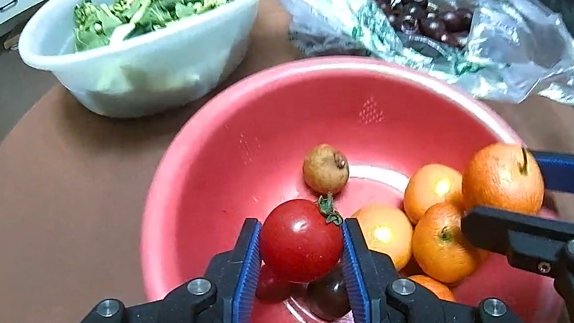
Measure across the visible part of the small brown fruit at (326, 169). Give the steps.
True span ~ 2.8 cm
Edge pixels: (302, 169), (348, 169)
Apparent span = 348 - 302 = 46 px
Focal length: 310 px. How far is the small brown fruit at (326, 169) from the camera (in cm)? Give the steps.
Depth = focal length * true span / apparent span = 310 * 2.8 / 46 = 18.9 cm
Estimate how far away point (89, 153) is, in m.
0.214
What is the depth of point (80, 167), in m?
0.204
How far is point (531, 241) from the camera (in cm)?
8.9
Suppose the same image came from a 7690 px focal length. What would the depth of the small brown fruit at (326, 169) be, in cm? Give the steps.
Depth = focal length * true span / apparent span = 7690 * 2.8 / 46 = 468.1 cm
